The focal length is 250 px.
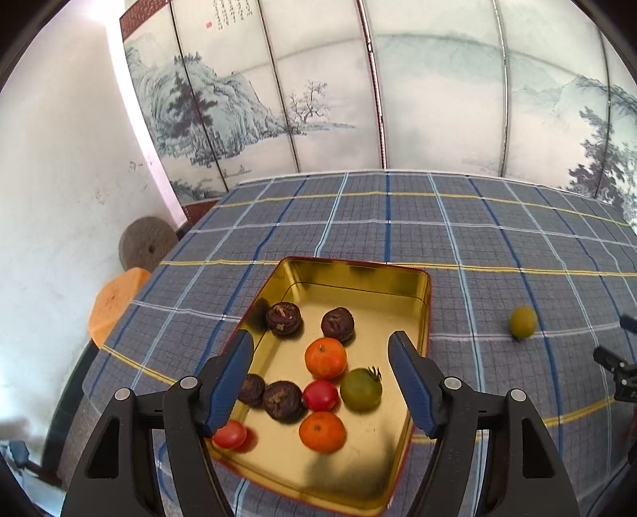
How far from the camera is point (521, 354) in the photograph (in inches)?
7.33

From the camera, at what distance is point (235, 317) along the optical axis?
30.6 cm

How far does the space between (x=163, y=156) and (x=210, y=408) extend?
1772mm

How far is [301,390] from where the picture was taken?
8.70 inches

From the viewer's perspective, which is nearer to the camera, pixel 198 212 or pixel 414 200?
pixel 414 200

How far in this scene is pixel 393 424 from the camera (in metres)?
0.18

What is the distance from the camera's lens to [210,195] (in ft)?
4.75

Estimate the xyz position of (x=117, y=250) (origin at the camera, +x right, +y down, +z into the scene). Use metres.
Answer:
(-1.295, -0.119, 1.173)

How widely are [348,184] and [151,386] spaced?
54.4cm

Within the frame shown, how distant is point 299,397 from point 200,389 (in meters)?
0.15

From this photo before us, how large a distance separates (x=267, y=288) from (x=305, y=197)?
31.3 cm

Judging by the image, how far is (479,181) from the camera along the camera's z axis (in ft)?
1.55

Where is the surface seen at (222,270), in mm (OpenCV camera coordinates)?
(-161, 2, 385)

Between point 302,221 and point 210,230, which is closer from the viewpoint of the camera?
point 302,221

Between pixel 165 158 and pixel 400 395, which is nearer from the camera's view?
pixel 400 395

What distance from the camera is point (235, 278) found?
364mm

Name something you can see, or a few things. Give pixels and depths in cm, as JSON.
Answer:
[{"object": "grey checked cloth", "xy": [458, 239], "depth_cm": 33.9}, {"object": "shallow rectangular tin", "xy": [402, 284], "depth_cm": 26.6}, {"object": "small round yellow-green fruit", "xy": [522, 322], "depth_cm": 18.7}]

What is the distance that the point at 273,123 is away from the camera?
1035mm
